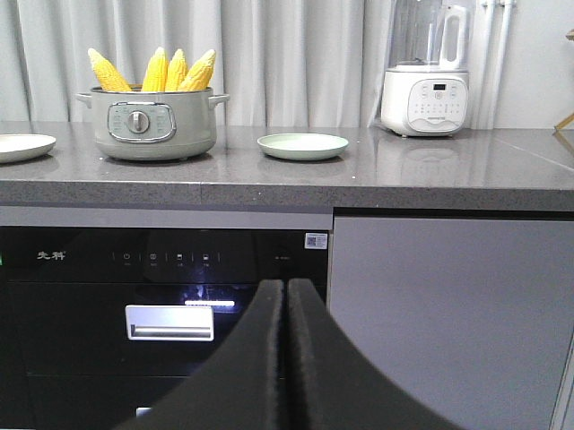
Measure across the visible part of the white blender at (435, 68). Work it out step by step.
Real size ≈ 21.5 cm
Edges: (387, 67), (466, 69)
Size in the image = √((466 - 387)² + (69 - 67)²) = 79 px
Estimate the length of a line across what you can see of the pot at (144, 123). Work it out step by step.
Real size ≈ 23.0 cm
Edges: (92, 123), (214, 124)
Size in the image = √((214 - 92)² + (124 - 123)²) = 122 px
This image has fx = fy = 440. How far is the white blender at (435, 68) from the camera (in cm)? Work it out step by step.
Distance = focal length · real size / size in the image = 440 · 21.5 / 79 = 119.7 cm
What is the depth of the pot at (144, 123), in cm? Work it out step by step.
Distance = focal length · real size / size in the image = 440 · 23.0 / 122 = 83.0 cm
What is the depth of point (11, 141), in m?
0.968
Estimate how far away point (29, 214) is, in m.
0.776
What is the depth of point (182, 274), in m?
0.814
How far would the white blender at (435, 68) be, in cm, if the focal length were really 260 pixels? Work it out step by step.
Distance = focal length · real size / size in the image = 260 · 21.5 / 79 = 70.8 cm
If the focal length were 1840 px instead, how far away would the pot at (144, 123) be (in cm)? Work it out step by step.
Distance = focal length · real size / size in the image = 1840 · 23.0 / 122 = 346.9 cm
